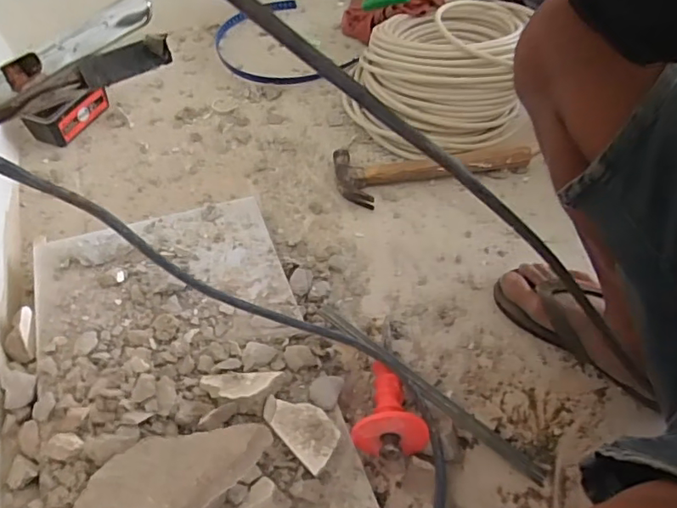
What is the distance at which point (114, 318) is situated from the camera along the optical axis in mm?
631

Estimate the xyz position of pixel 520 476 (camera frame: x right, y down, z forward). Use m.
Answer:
(0.191, 0.233, 0.560)

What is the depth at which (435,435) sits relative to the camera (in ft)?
1.791

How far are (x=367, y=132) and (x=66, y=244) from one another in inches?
18.85

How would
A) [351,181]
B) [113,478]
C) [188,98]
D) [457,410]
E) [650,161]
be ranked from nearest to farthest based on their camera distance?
1. [650,161]
2. [113,478]
3. [457,410]
4. [351,181]
5. [188,98]

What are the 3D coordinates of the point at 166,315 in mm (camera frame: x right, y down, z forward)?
(-200, 71, 619)

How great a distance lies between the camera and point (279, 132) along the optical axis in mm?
895

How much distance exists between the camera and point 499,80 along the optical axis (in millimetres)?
823

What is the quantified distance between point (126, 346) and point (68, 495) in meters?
0.165

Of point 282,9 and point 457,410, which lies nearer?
point 457,410

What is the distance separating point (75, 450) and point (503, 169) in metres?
0.680

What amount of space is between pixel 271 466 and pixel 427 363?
0.223 meters

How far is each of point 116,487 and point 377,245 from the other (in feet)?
1.435

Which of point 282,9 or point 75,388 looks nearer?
point 75,388

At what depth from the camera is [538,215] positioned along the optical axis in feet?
2.587

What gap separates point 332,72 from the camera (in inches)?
11.76

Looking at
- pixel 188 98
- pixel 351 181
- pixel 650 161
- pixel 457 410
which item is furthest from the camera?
pixel 188 98

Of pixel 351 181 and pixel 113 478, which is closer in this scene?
pixel 113 478

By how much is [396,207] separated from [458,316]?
194mm

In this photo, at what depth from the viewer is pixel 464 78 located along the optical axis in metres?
0.812

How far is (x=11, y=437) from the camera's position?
54.3 cm

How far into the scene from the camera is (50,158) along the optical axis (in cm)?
87.0

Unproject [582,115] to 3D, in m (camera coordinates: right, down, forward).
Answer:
(0.192, -0.109, 0.420)
